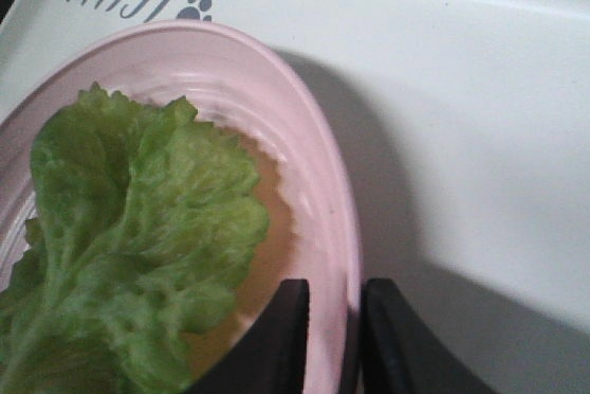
Question: In a straight line, how far is the pink plate at pixel (240, 86) from the fingertips? Say it as you would aloud.
Answer: four inches

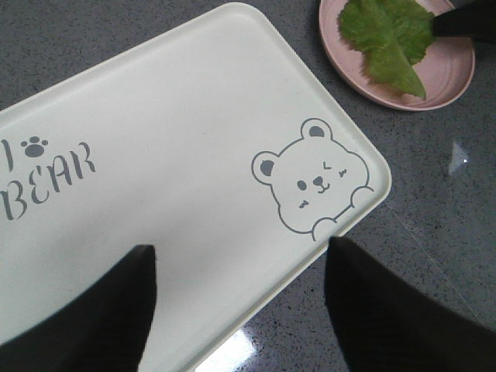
Question: In a straight line, how far is the leaf at pixel (390, 30) from the fingertips? Say it as you would aloud.
Answer: sixteen inches

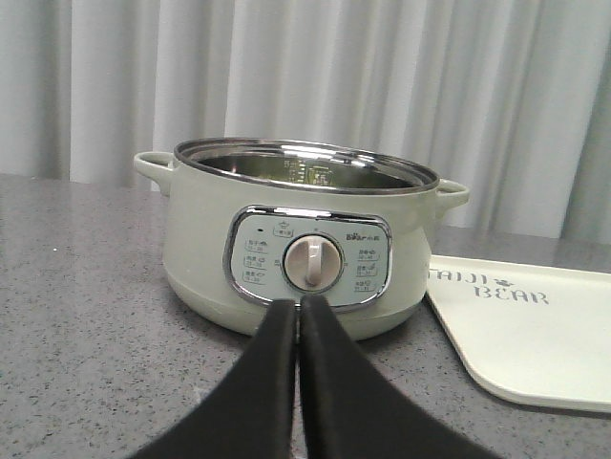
Question: In a straight line, how far is the cream-white tray at pixel (527, 327) from the fingertips? Say it as you would aloud.
Answer: fifteen inches

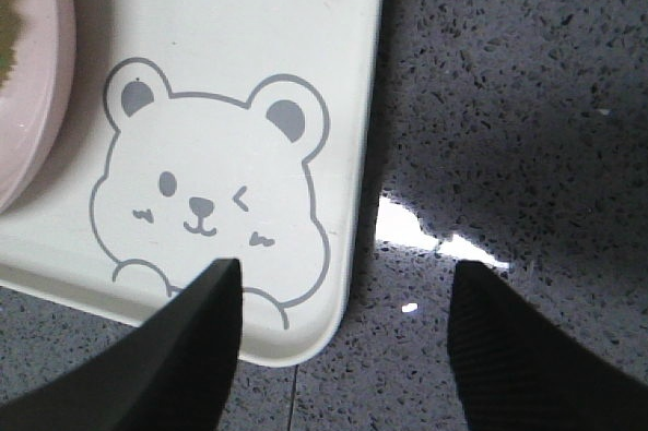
Question: In a straight line, how far is the tray at pixel (210, 143) from the fingertips? Say it as you would aloud.
Answer: five inches

